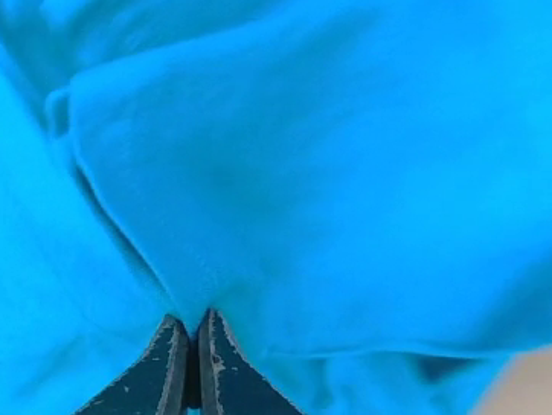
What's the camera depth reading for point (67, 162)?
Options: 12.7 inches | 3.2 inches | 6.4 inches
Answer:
6.4 inches
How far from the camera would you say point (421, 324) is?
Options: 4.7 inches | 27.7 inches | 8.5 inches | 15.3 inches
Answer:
8.5 inches
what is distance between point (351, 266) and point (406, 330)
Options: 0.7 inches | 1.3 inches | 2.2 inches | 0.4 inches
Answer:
1.3 inches
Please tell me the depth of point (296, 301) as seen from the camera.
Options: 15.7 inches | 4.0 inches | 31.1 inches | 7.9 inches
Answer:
7.9 inches
